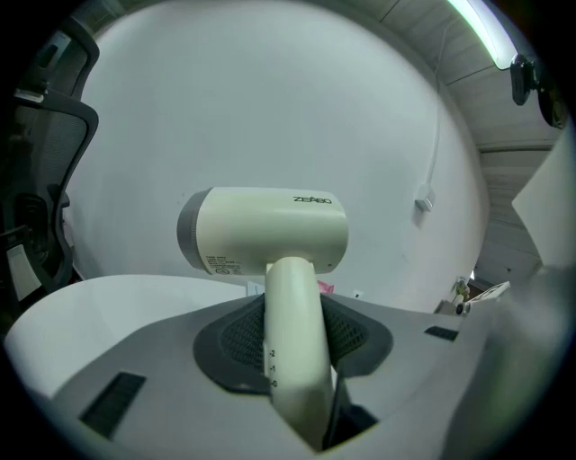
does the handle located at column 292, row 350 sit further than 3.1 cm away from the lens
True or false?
true

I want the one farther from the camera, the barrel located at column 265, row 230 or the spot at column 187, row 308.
the spot at column 187, row 308

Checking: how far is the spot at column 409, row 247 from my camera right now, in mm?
466 mm

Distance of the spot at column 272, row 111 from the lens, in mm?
312 mm

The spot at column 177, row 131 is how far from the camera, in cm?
27.9 cm

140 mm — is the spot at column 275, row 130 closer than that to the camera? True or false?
false

